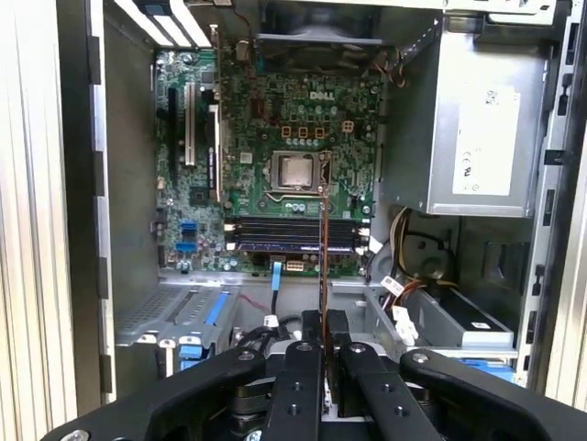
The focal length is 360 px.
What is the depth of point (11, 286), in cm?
44.1
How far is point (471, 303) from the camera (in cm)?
34.4
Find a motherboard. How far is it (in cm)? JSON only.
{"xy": [253, 141], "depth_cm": 40.2}
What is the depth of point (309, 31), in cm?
25.4
